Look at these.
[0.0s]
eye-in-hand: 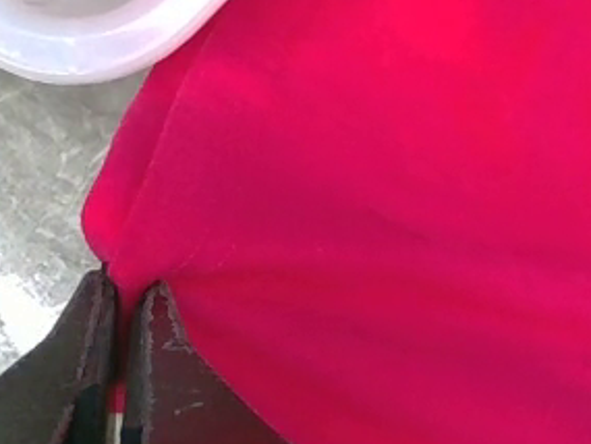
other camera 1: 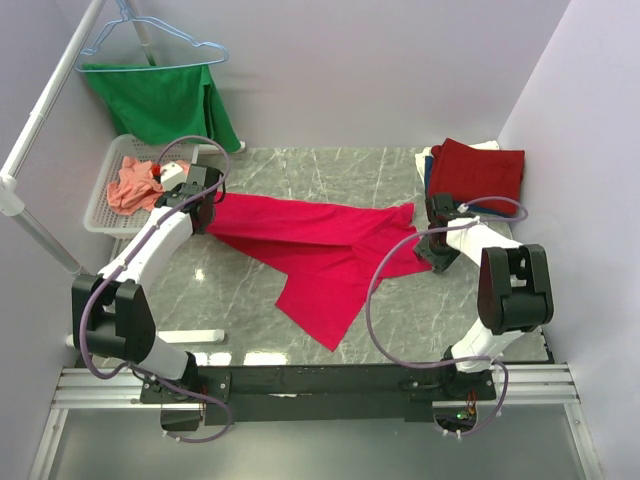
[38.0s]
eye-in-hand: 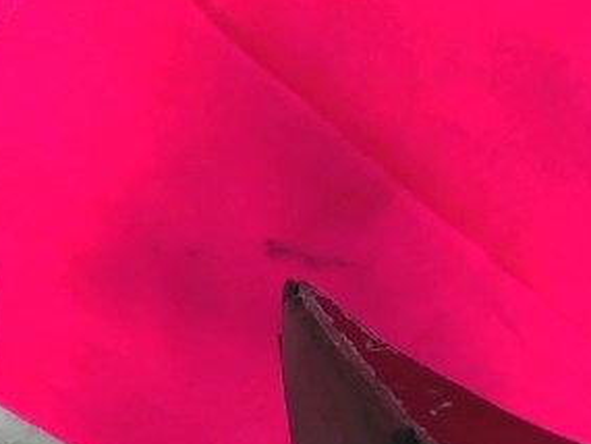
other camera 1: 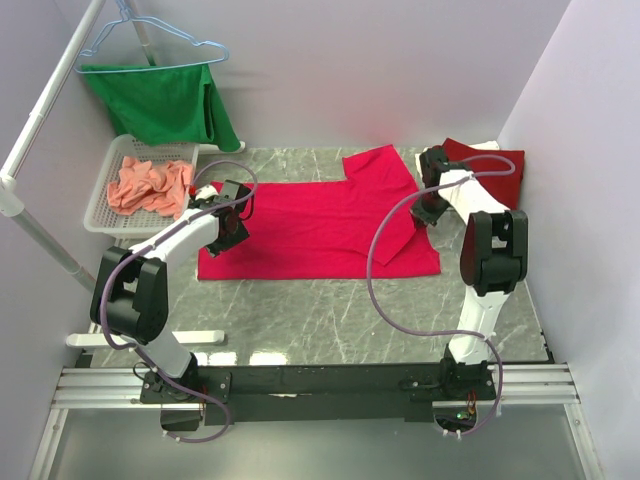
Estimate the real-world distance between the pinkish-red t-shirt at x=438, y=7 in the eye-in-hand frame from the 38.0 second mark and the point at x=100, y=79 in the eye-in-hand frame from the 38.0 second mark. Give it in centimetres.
8.2 centimeters
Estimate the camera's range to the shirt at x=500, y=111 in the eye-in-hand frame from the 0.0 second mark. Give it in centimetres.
27.7 centimeters
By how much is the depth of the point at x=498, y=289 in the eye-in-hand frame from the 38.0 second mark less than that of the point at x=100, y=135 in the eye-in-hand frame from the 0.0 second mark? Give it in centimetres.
5.3 centimeters
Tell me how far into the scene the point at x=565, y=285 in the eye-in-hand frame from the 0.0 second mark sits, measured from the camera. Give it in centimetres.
28.0 centimeters
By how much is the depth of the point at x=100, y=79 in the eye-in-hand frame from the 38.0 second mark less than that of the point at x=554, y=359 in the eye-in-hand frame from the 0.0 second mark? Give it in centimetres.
9.2 centimeters
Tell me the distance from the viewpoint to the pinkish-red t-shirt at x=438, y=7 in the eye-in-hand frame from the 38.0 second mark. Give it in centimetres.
19.7 centimeters
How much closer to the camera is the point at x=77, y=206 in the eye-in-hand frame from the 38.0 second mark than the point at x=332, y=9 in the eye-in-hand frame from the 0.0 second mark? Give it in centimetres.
6.4 centimeters
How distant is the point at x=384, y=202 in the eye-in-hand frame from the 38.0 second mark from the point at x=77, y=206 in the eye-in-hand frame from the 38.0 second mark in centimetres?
7.7 centimeters
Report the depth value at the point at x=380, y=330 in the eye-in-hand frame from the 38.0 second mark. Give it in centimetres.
22.2 centimeters
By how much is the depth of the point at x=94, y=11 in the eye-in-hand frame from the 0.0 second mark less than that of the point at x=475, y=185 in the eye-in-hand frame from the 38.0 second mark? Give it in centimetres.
3.1 centimeters
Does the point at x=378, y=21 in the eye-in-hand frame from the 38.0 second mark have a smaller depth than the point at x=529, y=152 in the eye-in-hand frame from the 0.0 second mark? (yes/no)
yes
